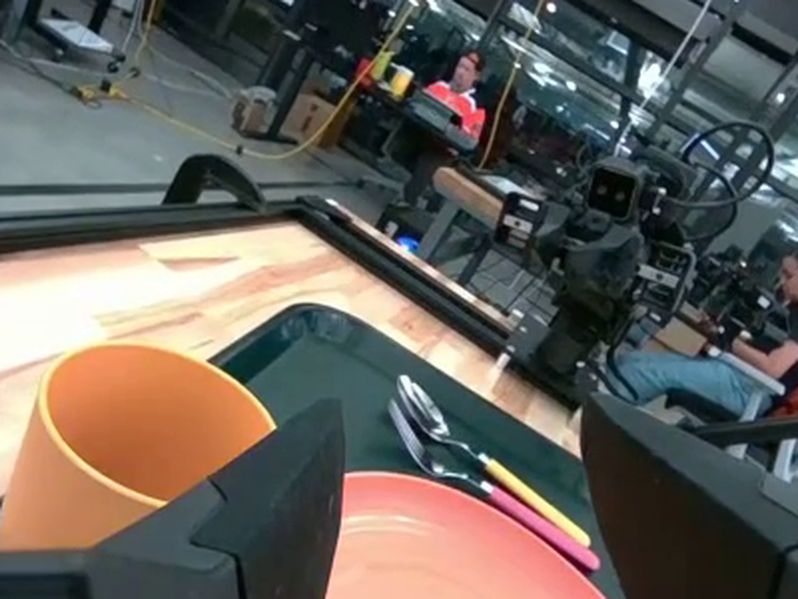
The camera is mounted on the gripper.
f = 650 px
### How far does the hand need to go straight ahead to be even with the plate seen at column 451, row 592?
0.186 meters.

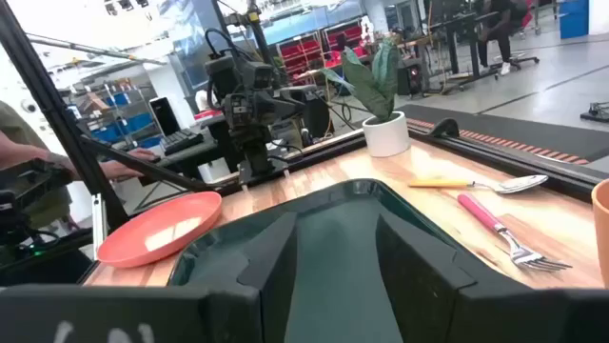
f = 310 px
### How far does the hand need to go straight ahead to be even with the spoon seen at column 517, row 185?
0.291 meters.

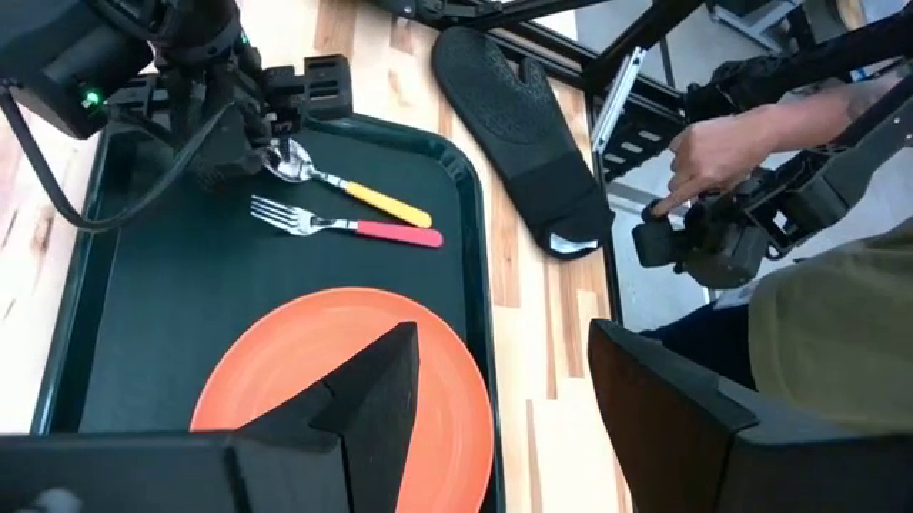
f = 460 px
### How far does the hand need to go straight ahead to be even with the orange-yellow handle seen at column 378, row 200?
0.388 meters.

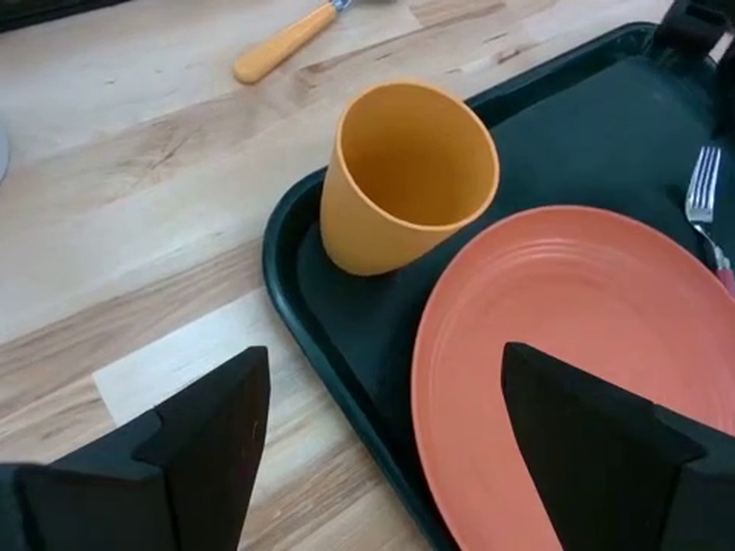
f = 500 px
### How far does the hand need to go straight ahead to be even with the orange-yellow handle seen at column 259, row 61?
0.280 meters.

